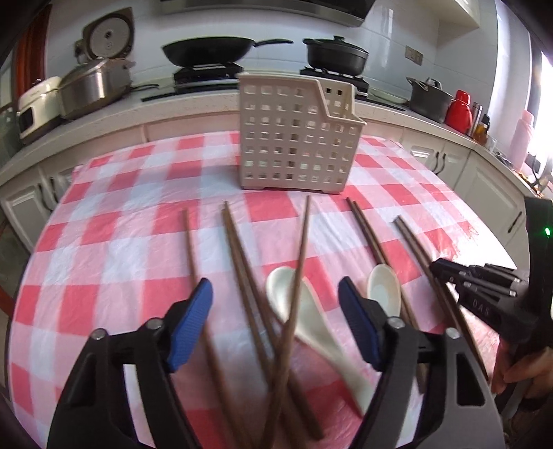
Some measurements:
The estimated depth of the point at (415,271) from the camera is 19.7 cm.
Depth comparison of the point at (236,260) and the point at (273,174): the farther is the point at (273,174).
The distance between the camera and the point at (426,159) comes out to 67.5 cm.
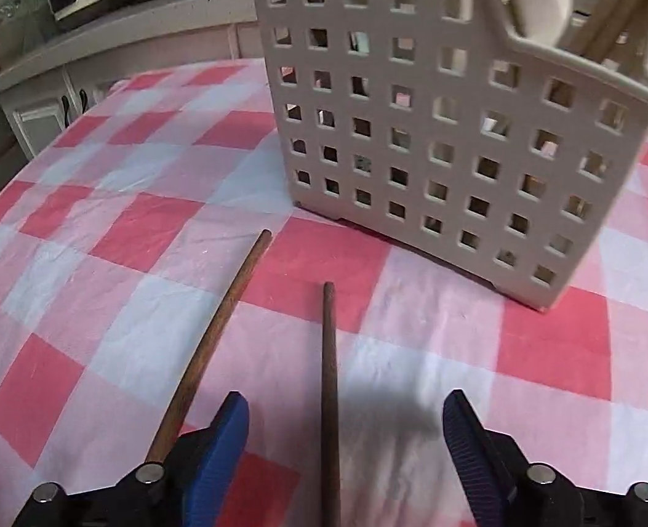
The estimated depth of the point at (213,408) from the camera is 13.2 cm.
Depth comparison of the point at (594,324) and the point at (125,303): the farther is the point at (125,303).
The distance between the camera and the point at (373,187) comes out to 16.1 cm.
